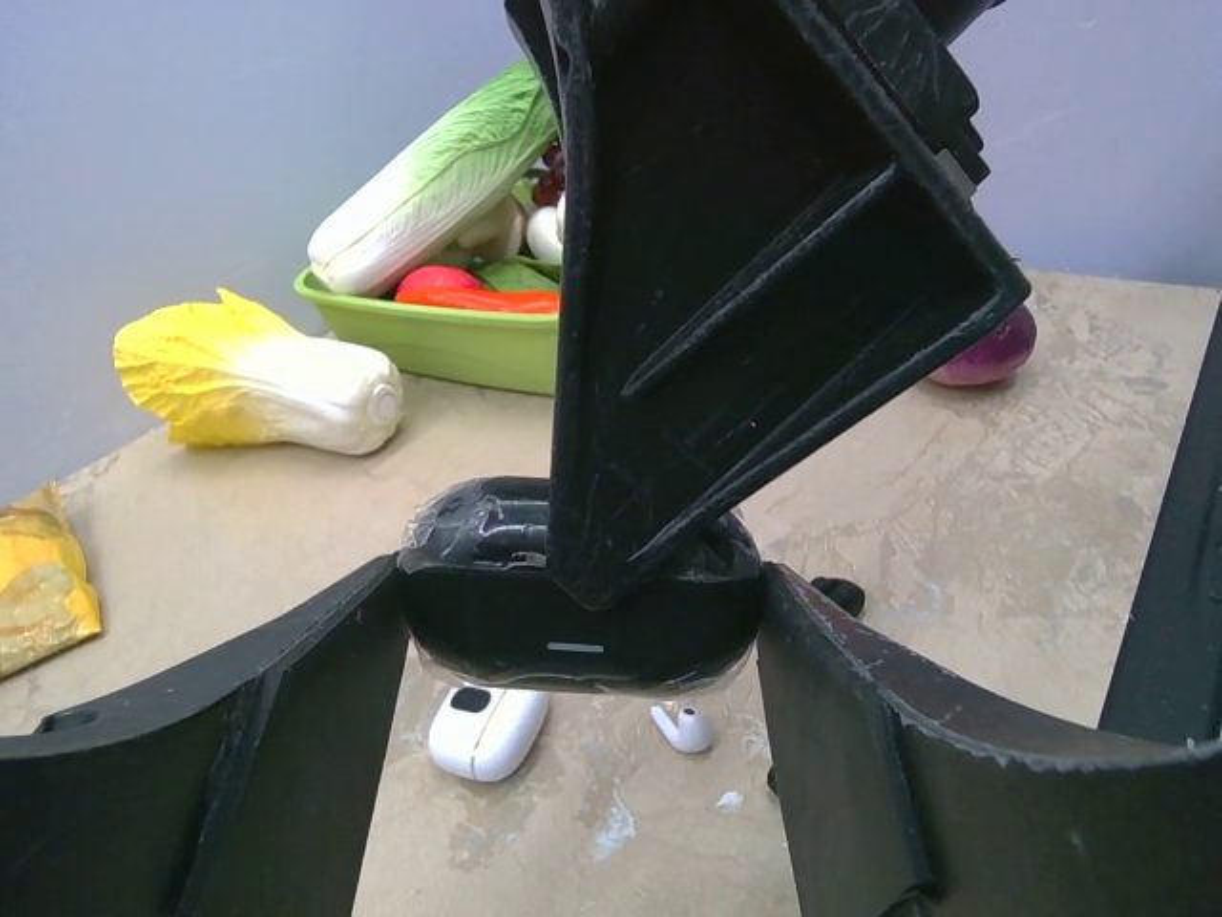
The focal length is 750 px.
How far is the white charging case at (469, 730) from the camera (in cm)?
32.0
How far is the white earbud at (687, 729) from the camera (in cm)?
33.2
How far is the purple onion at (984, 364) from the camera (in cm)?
44.6
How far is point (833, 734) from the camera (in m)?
0.096
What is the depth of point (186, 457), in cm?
58.7
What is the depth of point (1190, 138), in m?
0.533
